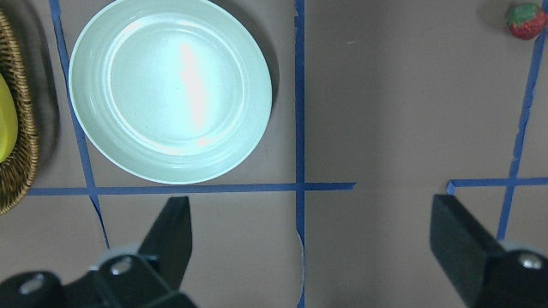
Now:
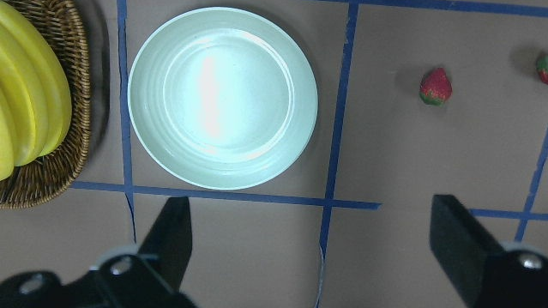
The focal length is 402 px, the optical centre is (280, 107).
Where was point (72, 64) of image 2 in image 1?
[9, 68]
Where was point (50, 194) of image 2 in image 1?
[7, 204]
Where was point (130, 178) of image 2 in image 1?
[92, 180]
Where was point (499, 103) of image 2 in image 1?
[470, 64]
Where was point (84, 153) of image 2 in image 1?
[34, 159]
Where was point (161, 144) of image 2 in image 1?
[115, 142]
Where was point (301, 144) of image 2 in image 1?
[261, 129]
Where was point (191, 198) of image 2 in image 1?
[158, 195]
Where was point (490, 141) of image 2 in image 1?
[465, 107]
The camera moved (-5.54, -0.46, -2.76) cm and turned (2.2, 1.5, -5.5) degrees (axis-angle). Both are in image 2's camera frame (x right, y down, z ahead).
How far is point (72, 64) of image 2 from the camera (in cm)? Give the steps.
In image 1: (9, 68)
Lens distortion: small
Without the rotation = (9, 68) rotated by (-2.2, -1.5, 5.5) degrees = (-1, 56)
Parallax in x = -1 - 72 = -73 px
Pixels from centre = -1 - 280 = -281 px
Depth = (focal length * move right - pixels from centre * move ahead) / parallax = (402 * (-5.54) - (-281) * (-2.76)) / (-73) = (-2227.08 - 775.56) / (-73) = -3002.64 / (-73) = 41.1 cm
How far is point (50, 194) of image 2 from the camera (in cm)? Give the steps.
In image 1: (7, 204)
Lens distortion: small
Without the rotation = (7, 204) rotated by (-2.2, -1.5, 5.5) degrees = (-20, 194)
Parallax in x = -20 - 50 = -70 px
Pixels from centre = -20 - 280 = -300 px
Depth = (focal length * move right - pixels from centre * move ahead) / parallax = (402 * (-5.54) - (-300) * (-2.76)) / (-70) = (-2227.08 - 828) / (-70) = -3055.08 / (-70) = 43.6 cm
